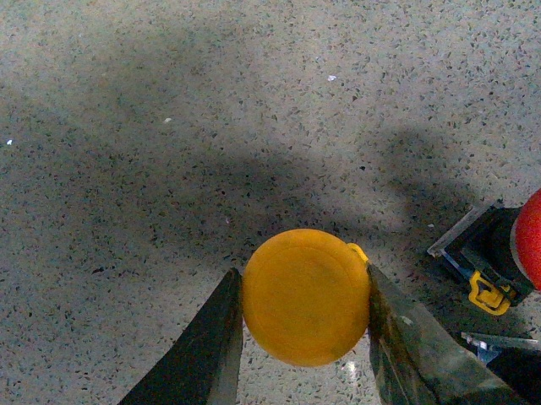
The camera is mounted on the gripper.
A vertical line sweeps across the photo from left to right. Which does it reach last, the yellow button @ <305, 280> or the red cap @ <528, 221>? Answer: the red cap
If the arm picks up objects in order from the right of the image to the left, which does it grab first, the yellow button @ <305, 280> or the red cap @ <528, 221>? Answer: the red cap
